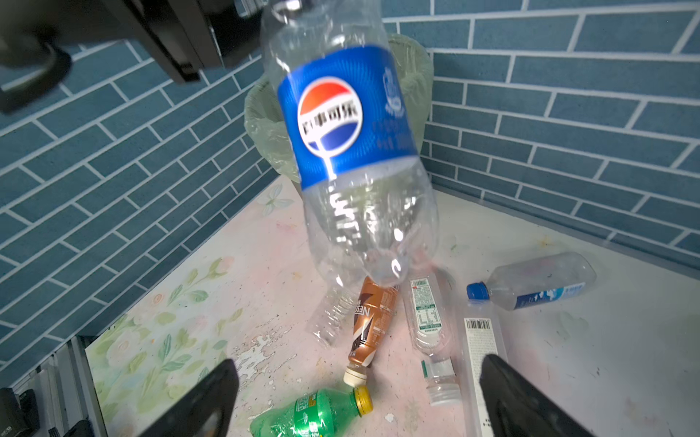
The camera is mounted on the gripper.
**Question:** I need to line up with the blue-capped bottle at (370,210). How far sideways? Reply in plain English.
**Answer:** To be in line with the blue-capped bottle at (370,210), the fingertips should slide 0.8 cm right.

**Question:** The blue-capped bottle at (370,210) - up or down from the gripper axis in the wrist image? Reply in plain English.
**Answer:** Going by the hand-eye camera, the hand must shift toward the blue-capped bottle at (370,210) up.

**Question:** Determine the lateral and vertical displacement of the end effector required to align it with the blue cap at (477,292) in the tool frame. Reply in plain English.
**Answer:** To center the blue cap at (477,292) on the tool axis, the gripper moves 18.7 cm right and 16.0 cm down.

